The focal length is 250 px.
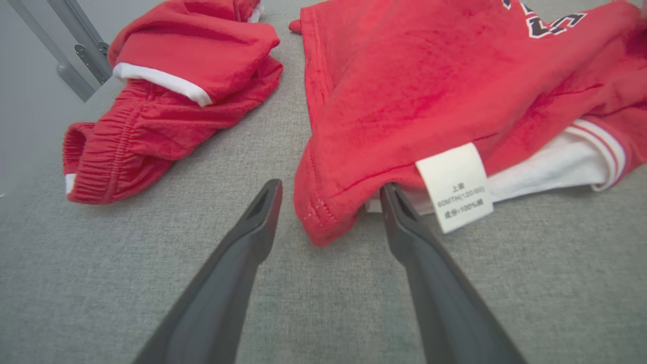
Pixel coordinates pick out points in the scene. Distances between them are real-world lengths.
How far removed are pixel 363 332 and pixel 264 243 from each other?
6.6 centimetres

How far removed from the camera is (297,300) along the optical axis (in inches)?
4.58

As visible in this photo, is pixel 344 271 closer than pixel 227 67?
Yes

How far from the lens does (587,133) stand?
120 millimetres

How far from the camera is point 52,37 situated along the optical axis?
0.575 meters

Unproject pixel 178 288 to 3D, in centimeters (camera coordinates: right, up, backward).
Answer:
(-7.3, -5.8, -12.2)

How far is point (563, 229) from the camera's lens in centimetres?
12.0

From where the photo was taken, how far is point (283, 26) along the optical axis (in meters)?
0.278

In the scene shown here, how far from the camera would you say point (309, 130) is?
0.555 feet

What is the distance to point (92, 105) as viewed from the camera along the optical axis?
0.239m

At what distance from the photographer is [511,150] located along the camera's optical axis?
0.432 ft

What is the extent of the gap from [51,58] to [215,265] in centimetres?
86.7

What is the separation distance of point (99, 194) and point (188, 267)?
64mm

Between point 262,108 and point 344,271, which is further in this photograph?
point 262,108

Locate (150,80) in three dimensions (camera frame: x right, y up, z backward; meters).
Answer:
(-0.105, 0.058, -0.148)

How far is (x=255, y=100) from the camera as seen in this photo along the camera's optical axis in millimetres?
178

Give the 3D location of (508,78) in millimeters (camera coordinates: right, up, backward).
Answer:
(114, 59, -148)

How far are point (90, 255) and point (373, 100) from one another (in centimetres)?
18.4

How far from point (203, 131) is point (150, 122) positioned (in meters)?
0.029

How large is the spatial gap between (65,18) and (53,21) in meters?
0.029

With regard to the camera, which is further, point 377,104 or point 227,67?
point 227,67
